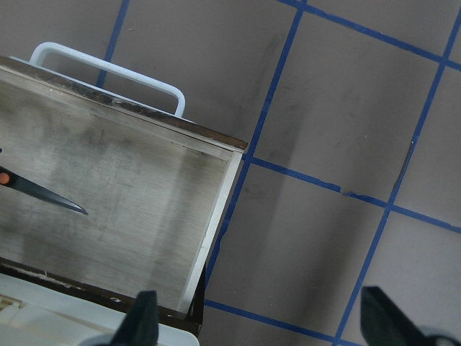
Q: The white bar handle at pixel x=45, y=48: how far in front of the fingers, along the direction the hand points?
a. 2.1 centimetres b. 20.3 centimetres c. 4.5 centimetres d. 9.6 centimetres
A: b
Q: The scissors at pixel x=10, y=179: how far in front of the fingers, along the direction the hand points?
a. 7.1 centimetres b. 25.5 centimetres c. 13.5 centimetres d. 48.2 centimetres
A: c
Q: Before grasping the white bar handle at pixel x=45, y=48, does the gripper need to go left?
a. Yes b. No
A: a
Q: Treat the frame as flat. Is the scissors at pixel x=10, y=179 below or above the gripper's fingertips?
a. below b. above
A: b
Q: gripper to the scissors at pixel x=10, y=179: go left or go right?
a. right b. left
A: b
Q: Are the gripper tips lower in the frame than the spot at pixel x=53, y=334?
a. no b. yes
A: a
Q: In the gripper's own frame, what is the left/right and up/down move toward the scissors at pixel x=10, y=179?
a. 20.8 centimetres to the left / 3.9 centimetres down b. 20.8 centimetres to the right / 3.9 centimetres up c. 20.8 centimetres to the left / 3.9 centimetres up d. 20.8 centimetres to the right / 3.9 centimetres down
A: c
